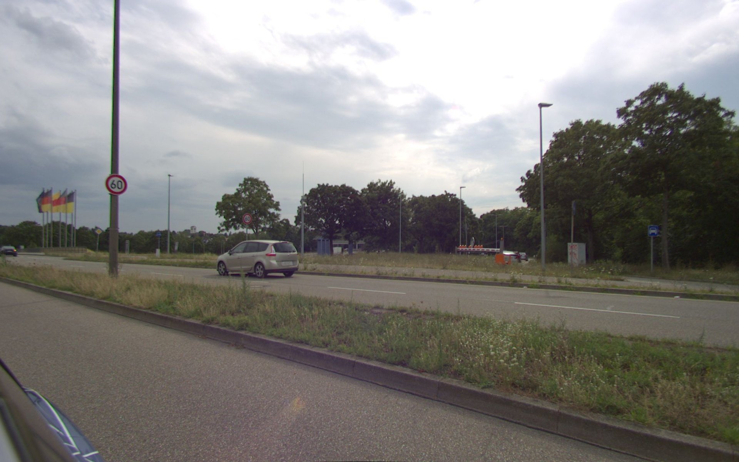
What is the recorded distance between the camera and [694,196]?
2718 centimetres

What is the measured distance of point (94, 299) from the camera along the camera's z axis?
8.62m

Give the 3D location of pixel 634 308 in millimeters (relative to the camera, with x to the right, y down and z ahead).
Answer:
(5505, 1565, 7803)

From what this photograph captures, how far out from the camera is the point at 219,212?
49.1 metres

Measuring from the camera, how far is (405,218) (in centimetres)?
6112

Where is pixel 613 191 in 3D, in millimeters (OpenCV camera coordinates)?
(19805, -2946, 30476)

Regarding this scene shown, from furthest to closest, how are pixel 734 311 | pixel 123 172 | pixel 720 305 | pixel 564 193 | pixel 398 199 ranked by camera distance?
1. pixel 398 199
2. pixel 564 193
3. pixel 123 172
4. pixel 720 305
5. pixel 734 311

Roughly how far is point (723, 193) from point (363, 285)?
90.5ft

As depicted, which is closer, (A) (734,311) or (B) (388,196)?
(A) (734,311)

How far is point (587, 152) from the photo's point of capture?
1245 inches

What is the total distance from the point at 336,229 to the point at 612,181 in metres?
35.6

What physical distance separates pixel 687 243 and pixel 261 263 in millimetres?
34863

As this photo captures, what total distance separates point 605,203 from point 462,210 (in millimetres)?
17094

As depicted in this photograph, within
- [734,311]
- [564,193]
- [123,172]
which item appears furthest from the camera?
[564,193]

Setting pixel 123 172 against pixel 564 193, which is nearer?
pixel 123 172

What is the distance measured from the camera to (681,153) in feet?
71.3

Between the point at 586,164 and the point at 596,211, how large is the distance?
21.7 ft

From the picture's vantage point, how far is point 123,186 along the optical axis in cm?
1140

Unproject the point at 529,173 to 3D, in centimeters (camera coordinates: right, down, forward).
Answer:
(1584, -522, 3664)

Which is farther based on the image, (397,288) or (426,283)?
(426,283)

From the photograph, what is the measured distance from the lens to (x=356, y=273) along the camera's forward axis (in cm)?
1701

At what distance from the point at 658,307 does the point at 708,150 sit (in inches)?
1080

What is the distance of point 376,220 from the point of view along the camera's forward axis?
60275 mm
